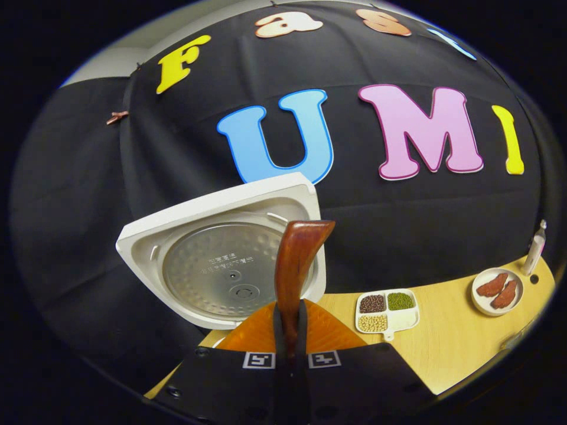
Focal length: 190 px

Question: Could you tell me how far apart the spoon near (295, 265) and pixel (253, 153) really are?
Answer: 18.1 inches

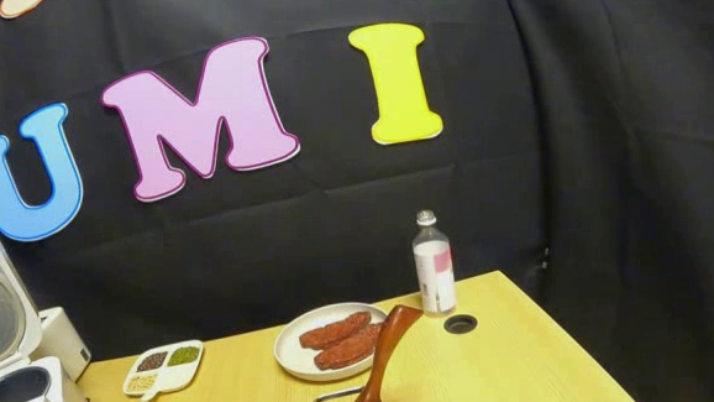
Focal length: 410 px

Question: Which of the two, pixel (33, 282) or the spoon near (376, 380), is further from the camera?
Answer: pixel (33, 282)

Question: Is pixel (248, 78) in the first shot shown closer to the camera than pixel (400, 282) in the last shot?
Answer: yes

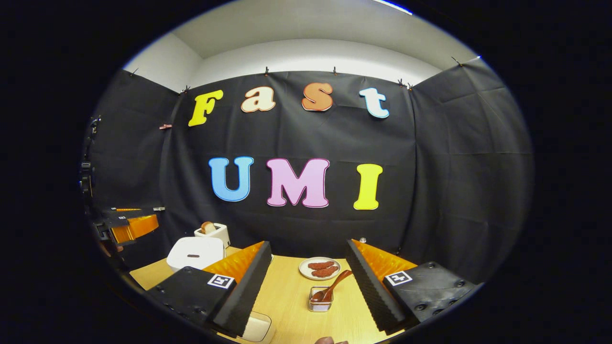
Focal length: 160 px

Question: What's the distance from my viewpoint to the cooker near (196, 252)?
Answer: 16.7 inches

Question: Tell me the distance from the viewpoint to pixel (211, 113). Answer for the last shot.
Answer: 33.3 inches

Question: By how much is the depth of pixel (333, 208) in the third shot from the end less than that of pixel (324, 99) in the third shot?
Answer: 15.1 inches

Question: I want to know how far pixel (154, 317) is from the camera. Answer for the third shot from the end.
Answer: 26.1 inches

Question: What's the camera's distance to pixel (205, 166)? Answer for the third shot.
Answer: 33.9 inches

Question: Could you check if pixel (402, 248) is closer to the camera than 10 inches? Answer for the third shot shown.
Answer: no

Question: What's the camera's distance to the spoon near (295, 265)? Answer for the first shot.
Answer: 4.1 inches

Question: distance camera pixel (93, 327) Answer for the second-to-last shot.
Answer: 29.0 inches

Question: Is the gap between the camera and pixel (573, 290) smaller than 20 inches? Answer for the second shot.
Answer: no

